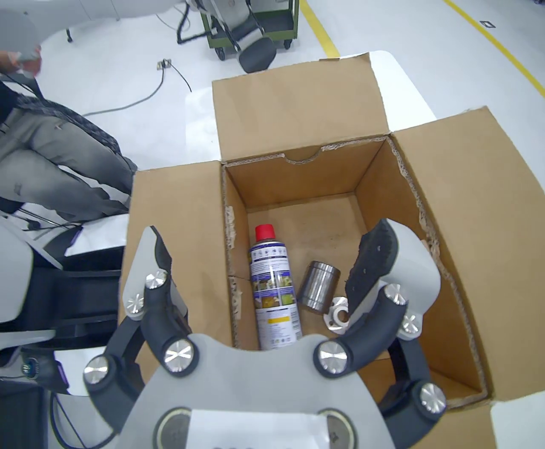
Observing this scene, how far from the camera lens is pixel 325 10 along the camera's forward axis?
5.243 ft

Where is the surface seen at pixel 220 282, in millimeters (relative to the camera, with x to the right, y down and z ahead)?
(-47, 70, 217)

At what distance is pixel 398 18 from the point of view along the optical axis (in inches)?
60.22

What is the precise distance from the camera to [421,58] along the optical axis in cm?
135.8

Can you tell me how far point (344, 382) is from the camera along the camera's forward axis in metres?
0.053

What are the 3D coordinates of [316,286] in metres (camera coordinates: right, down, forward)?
(0.077, 0.106, 0.303)

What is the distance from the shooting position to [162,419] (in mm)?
46

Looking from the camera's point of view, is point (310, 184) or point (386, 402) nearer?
point (386, 402)

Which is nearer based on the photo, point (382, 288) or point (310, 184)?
point (382, 288)

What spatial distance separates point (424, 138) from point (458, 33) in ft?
7.766

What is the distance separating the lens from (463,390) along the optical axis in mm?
168

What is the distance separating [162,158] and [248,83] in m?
1.125

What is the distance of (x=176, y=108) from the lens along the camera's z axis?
1.360 meters

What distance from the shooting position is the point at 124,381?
6.1cm

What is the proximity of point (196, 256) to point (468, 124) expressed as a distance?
364mm

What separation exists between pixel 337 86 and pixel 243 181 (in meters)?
0.188

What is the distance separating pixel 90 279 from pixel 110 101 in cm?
143.4

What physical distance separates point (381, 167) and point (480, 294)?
18.7 centimetres

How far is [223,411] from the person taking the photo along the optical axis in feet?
0.155

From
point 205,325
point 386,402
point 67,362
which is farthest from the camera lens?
point 67,362

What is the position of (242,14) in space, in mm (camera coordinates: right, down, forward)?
(-31, -290, 274)

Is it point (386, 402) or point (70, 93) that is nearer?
point (386, 402)

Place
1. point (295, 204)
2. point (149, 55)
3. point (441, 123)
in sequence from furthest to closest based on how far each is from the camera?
point (149, 55) > point (295, 204) > point (441, 123)
